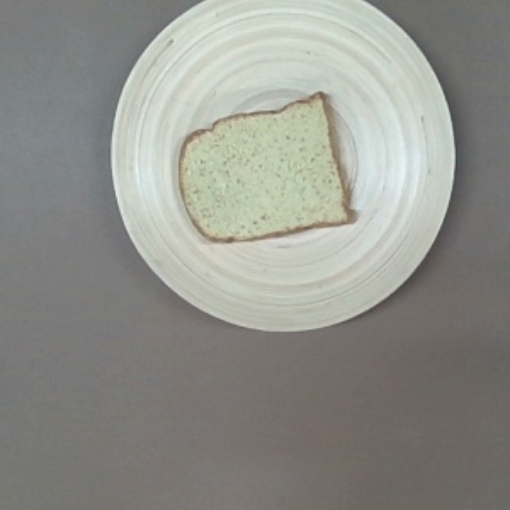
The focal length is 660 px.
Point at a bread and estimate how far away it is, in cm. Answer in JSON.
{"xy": [260, 172], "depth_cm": 58.9}
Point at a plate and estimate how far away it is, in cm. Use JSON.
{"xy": [264, 45], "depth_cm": 57.6}
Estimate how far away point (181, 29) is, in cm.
56.3
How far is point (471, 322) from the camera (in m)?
0.634
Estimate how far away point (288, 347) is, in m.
0.648
